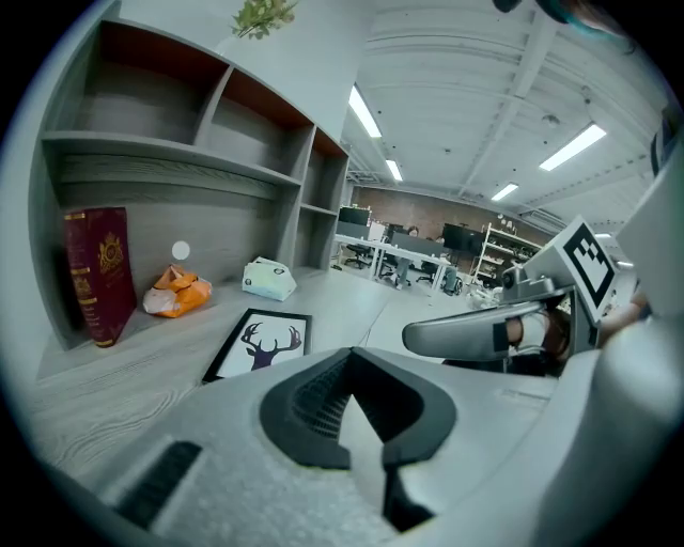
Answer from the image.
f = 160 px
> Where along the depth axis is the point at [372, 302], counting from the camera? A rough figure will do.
Maybe 53 cm.
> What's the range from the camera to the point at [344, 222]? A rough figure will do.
I'd estimate 293 cm.
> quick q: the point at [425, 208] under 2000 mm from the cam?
nope
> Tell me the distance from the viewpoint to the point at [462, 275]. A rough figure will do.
Looks like 409 cm.
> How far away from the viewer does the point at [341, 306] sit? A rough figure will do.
Around 47 cm.
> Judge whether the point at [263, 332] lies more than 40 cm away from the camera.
nope
